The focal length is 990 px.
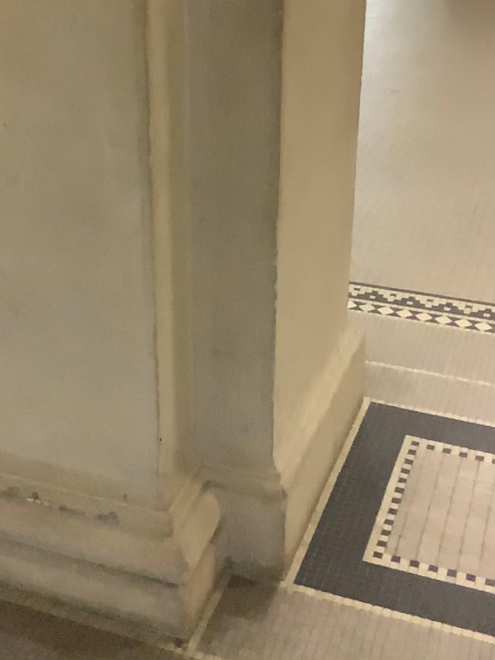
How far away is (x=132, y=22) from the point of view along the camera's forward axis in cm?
157

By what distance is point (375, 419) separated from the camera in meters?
2.68

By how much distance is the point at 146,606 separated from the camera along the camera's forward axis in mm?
2015

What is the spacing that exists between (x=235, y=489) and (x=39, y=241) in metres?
0.69

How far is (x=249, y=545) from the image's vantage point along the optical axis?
215 cm

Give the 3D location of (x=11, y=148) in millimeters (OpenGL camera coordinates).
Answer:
(-424, 325, -1740)

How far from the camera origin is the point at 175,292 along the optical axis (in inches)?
72.6

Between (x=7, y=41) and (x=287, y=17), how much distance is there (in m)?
0.48

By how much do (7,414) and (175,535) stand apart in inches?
16.7

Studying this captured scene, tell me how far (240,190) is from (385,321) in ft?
4.70

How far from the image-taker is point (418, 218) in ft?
12.9

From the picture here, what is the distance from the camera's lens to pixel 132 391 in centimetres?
191

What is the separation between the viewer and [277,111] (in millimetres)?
1744

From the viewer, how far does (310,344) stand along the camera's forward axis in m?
2.14

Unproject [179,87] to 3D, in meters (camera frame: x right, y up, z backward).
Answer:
(-0.12, 0.43, -1.71)

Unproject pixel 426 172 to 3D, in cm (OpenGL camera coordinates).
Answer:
(80, 70, -438)
